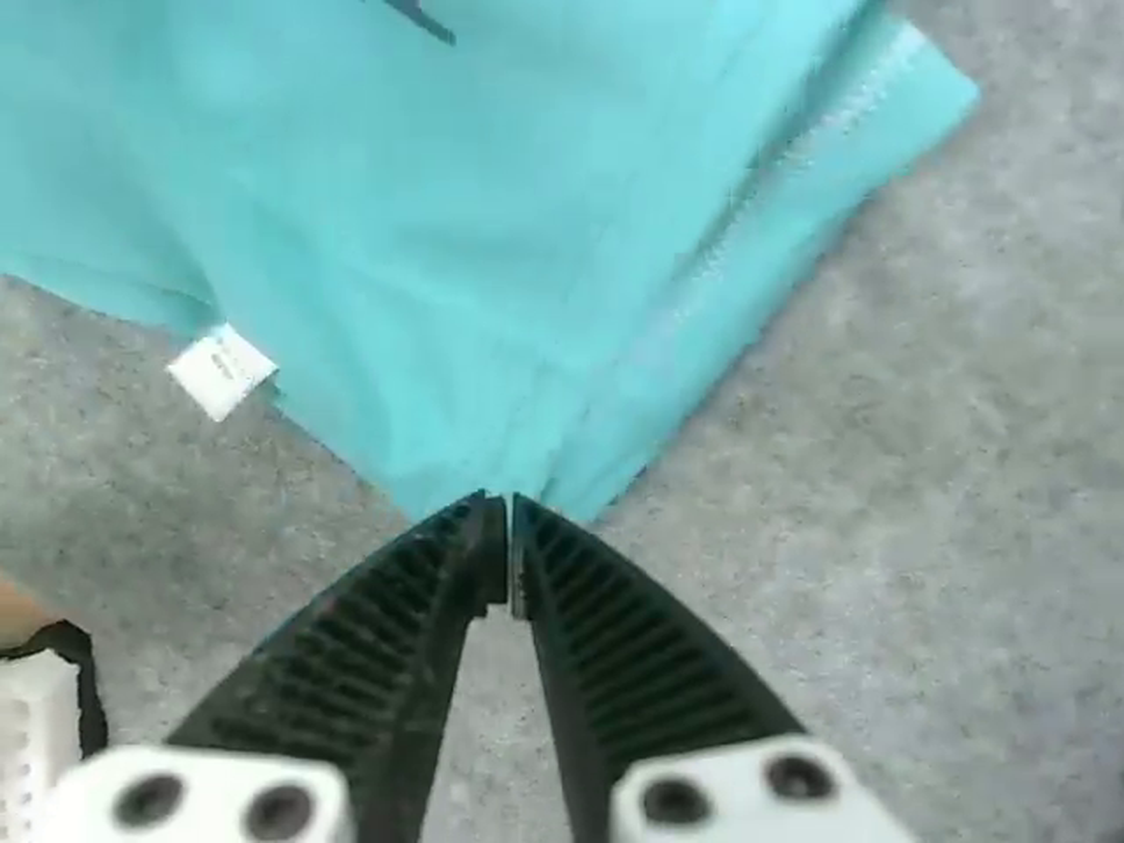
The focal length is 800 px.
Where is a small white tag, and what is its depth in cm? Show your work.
Location: (220, 369)
Endpoints: (197, 341), (247, 396)
Size in the image = √((247 − 197)² + (396 − 341)²) = 74 px
Actual size ≈ 1.7 cm
Depth = focal length × actual size / size in the image = 800 × 1.7 / 74 = 18.4 cm
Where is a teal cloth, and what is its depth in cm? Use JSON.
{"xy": [501, 246], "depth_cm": 17.0}
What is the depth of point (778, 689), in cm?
21.8
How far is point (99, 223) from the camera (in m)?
0.17
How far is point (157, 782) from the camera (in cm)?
7.3
